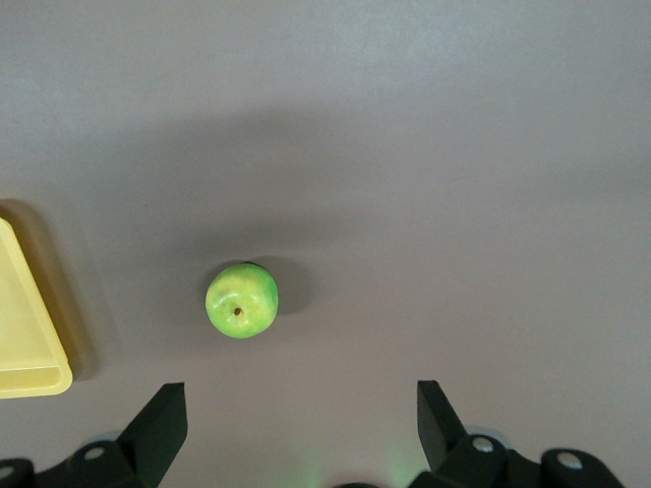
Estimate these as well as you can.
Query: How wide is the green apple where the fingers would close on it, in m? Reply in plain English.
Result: The width of the green apple is 0.077m.
